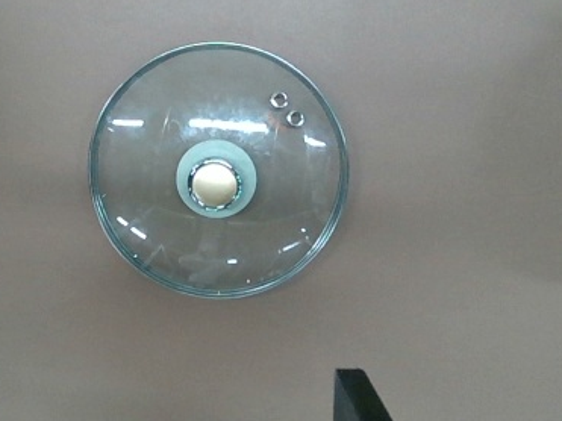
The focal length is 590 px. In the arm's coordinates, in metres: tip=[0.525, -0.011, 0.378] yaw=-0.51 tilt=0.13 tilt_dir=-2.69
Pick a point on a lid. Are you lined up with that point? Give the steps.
Lid: pixel (220, 170)
Where the gripper would land: (219, 148)
Gap right in the picture ≈ 0.001 m
Gap up in the picture ≈ -0.020 m
Picture right, in the arm's axes = (cos(yaw), sin(yaw)) = (cos(-0.51), sin(-0.51)) = (0.873, -0.488)
Picture up, in the arm's axes = (-sin(yaw), cos(yaw)) = (0.488, 0.873)
Move = gap right × picture right + gap up × picture up = 0.001 × (0.873, -0.488) + (-0.020) × (0.488, 0.873) = (-0.009, -0.018) m
Goal = tip + move = (0.525, -0.011) + (-0.009, -0.018) = (0.516, -0.029) m
Length of the move = √((-0.009)² + (-0.018)²) = 0.02012 m
Lined up (within 0.02 m)? 0.02012 ≥ 0.02, so no
